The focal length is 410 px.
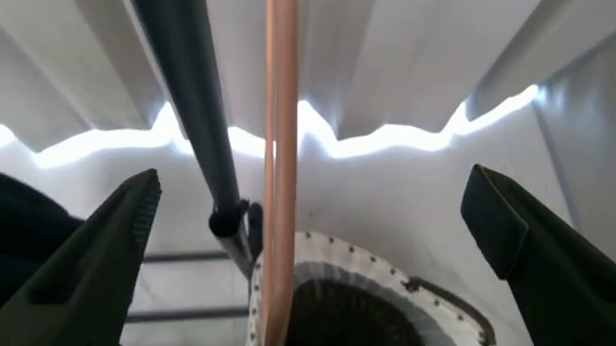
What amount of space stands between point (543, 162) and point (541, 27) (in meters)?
0.47

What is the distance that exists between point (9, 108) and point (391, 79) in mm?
891

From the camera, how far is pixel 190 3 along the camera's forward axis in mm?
167

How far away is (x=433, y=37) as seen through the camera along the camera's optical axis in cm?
86.9

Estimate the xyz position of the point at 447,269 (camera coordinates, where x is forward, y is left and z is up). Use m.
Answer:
(1.111, -0.375, -0.261)

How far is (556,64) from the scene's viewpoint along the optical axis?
3.596 feet

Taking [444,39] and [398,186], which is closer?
[444,39]

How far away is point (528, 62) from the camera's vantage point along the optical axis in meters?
1.05

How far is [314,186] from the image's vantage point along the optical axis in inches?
44.61

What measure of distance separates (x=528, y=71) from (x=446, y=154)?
29.2 cm

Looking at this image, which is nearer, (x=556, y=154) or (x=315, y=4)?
(x=315, y=4)

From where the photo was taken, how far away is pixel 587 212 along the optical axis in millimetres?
1140

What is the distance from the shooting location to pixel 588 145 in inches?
44.70

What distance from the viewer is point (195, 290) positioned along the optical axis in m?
1.00

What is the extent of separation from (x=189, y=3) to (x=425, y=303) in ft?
1.92

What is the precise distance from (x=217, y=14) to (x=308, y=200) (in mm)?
552

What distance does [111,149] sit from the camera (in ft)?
3.47

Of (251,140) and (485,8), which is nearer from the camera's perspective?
(485,8)

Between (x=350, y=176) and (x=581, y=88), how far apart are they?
0.67 metres

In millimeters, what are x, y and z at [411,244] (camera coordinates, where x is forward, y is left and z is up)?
(1122, -280, -196)

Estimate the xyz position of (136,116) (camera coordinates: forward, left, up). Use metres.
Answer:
(1.023, 0.438, 0.146)
